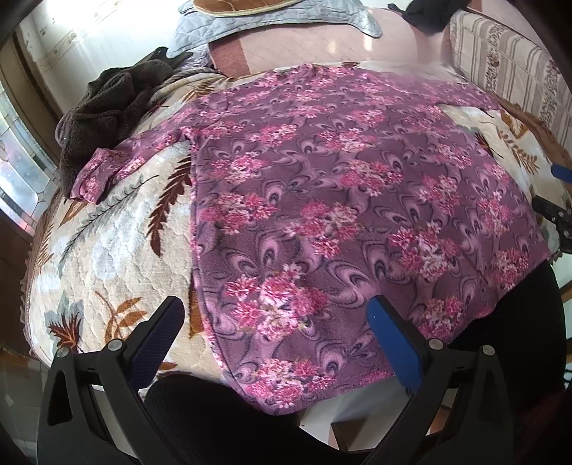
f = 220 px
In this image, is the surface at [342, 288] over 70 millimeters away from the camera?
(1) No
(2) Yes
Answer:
2
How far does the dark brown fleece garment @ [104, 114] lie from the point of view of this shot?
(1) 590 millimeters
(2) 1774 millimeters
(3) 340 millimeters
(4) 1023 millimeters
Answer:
3
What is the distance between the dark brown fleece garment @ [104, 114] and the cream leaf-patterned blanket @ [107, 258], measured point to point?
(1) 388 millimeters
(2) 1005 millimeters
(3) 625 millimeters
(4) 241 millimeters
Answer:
1
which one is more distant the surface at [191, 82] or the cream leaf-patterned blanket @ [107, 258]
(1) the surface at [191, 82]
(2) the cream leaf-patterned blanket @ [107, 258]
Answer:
1
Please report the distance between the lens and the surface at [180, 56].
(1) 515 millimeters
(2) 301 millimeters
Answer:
1
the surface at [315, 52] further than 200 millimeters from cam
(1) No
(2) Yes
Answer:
2
